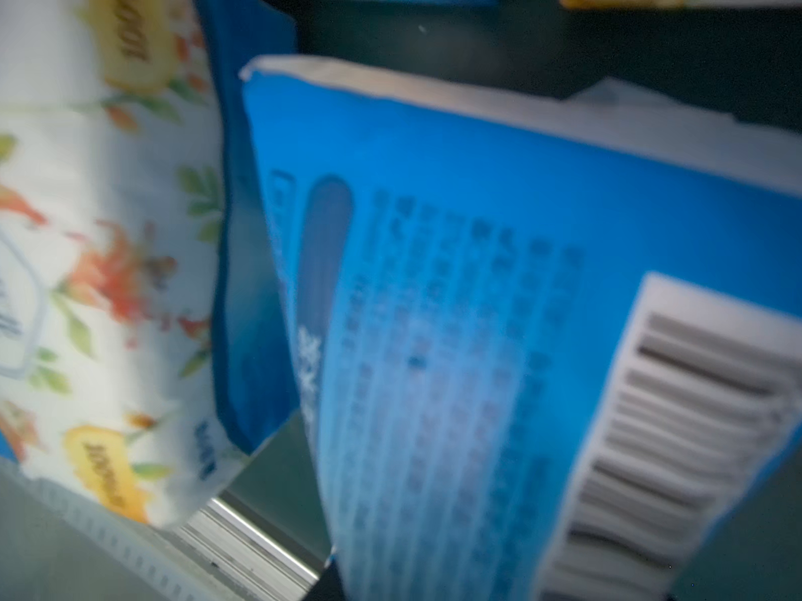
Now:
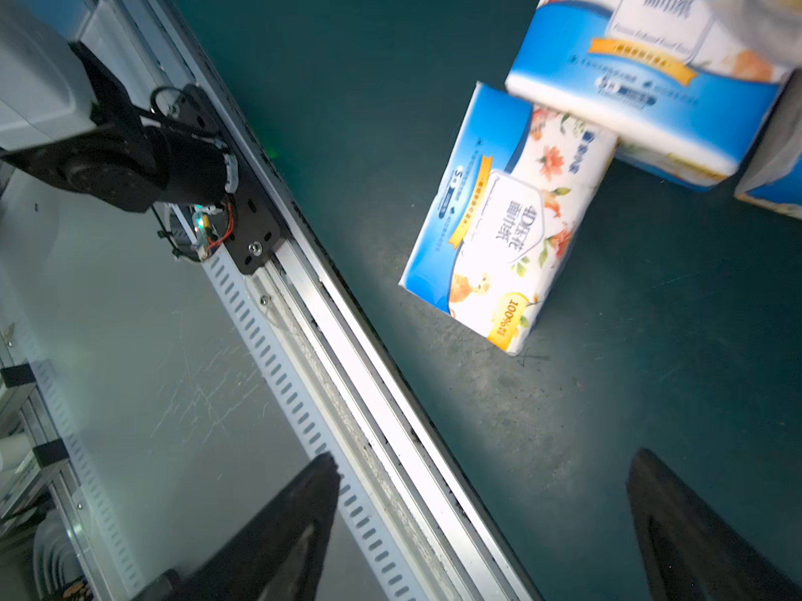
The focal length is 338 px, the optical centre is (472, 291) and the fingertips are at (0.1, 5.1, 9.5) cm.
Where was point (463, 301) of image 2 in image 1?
[28, 459]
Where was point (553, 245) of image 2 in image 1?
[85, 299]
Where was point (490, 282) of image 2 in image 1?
[27, 418]
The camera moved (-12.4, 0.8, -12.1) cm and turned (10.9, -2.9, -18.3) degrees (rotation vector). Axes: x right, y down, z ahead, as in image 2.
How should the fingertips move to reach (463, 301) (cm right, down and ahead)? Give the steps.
Same point in image 1: (28, 459)
Lens distortion: small
Without the rotation = (28, 459) rotated by (-10.9, 2.9, 18.3) degrees = (3, 377)
Disparity in x = 3 - 463 = -460 px
Pixels from centre = 3 - 472 = -469 px
Depth = (focal length · move right - pixels from centre · move ahead) / disparity = (338 · (-12.4) - (-469) · (-12.1)) / (-460) = (-4191.2 - 5674.9) / (-460) = -9866.1 / (-460) = 21.4 cm
Right of the camera = (x - centre x) · depth / focal length = (463 - 472) · 21.4 / 338 = -0.6 cm
Down from the camera = (y - centre y) · depth / focal length = (301 - 291) · 21.4 / 338 = 0.6 cm
Offset = (right, down, depth) - fingertips = (-0.6, 0.6, 21.4) - (0.1, 5.1, 9.5) = (-0.7, -4.5, 11.9) cm
Is that point where the fingertips would close? no
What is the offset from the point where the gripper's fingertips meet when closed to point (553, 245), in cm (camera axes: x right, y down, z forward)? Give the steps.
Same point in image 1: (85, 299)
Lens distortion: small
Without the rotation = (85, 299) rotated by (-10.9, 2.9, 18.3) degrees = (132, 248)
Disparity in x = 132 - 553 = -421 px
Pixels from centre = 132 - 472 = -340 px
Depth = (focal length · move right - pixels from centre · move ahead) / disparity = (338 · (-12.4) - (-340) · (-12.1)) / (-421) = (-4191.2 - 4114) / (-421) = -8305.2 / (-421) = 19.7 cm
Right of the camera ≈ 4.7 cm
Down from the camera ≈ -2.5 cm
Offset = (right, down, depth) - fingertips = (4.7, -2.5, 19.7) - (0.1, 5.1, 9.5) = (4.6, -7.6, 10.2) cm
Is that point where the fingertips would close? no
